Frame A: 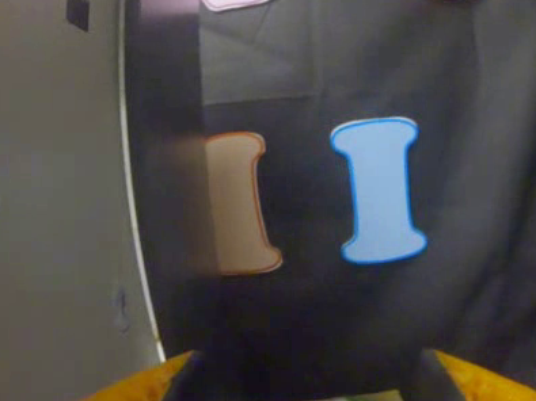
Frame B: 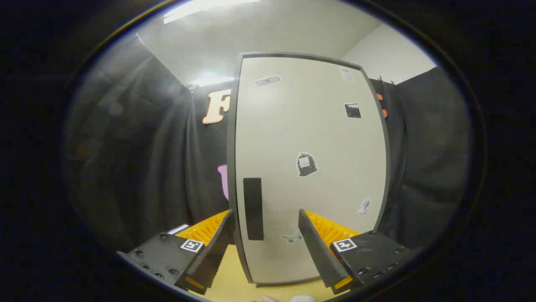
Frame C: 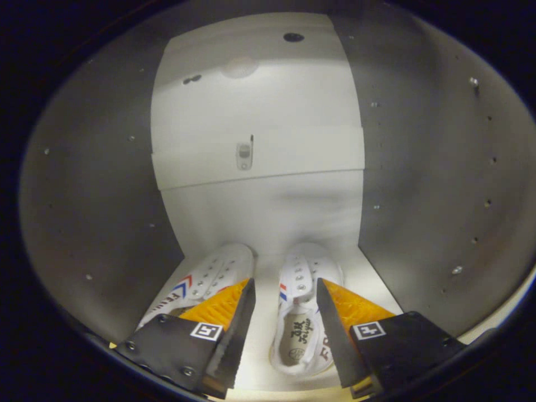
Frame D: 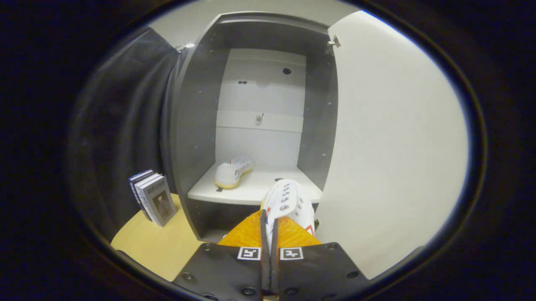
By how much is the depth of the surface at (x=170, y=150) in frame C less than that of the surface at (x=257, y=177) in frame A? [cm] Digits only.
60

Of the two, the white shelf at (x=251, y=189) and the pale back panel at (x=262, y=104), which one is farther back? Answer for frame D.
pale back panel

